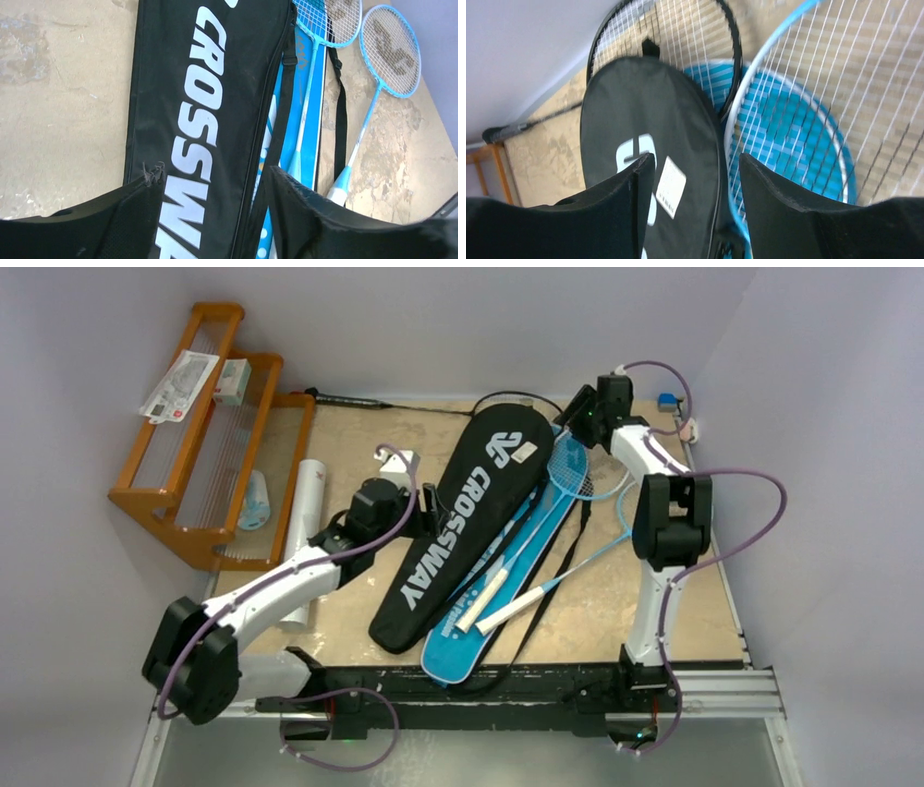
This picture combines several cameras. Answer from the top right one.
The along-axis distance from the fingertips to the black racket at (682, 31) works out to 0.162 m.
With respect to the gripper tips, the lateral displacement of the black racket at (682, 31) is 0.017 m left.
